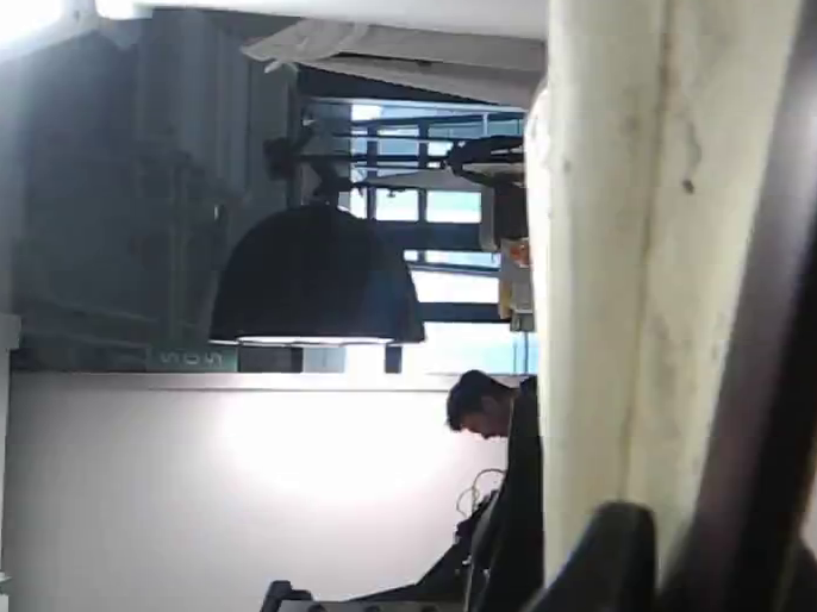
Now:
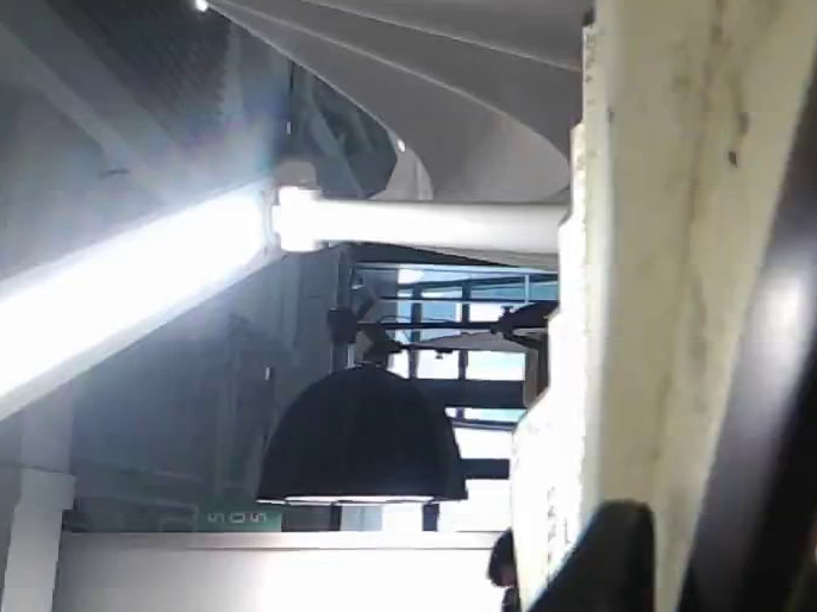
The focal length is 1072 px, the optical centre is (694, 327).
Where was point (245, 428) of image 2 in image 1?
[197, 268]
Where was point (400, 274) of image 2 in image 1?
[354, 110]
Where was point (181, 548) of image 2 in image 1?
[136, 388]
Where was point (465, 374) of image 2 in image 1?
[424, 216]
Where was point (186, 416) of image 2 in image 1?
[134, 255]
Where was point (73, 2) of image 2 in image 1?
out of view
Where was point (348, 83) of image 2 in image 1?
out of view
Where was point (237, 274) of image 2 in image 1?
[33, 42]
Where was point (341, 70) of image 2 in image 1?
out of view
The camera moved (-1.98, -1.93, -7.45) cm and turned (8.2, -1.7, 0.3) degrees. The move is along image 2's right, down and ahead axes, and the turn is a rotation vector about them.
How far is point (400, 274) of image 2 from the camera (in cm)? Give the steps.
Match in image 1: (354, 110)
Lens distortion: small
Without the rotation = (354, 110) rotated by (-8.2, 1.7, -0.3) degrees = (394, 269)
Disparity in x = 394 - 400 = -6 px, too small to triangulate
Depth ~ 588.1 cm
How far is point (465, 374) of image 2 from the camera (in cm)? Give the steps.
Match in image 1: (424, 216)
Lens distortion: small
Without the rotation = (424, 216) rotated by (-8.2, 1.7, -0.3) degrees = (459, 371)
Disparity in x = 459 - 465 = -6 px, too small to triangulate
Depth ~ 495.6 cm
